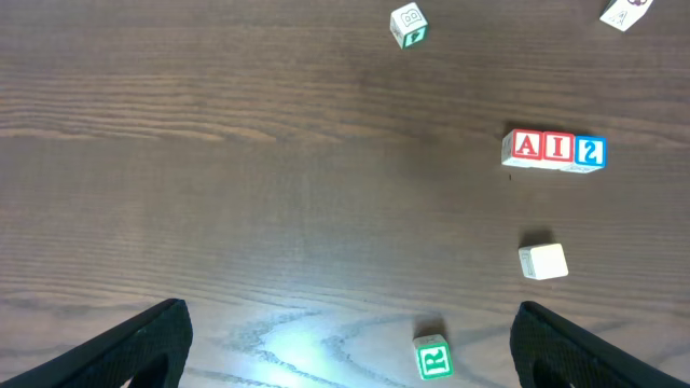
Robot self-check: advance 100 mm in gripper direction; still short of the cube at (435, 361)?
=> yes
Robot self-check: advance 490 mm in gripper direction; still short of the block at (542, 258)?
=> no
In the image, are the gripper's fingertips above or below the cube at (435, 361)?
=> above
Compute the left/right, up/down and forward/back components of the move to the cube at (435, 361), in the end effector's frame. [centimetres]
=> right: 8.0 cm, down: 20.4 cm, forward: 14.7 cm
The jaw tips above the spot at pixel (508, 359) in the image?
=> yes
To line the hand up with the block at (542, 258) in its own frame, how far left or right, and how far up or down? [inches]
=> right: 7.2 in, down: 5.0 in
